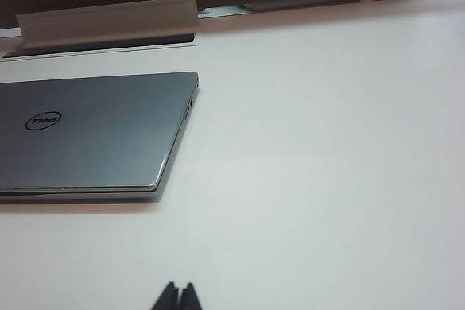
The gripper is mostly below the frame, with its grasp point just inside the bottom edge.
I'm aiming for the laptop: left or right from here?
left
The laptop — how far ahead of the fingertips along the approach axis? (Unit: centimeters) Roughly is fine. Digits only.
26
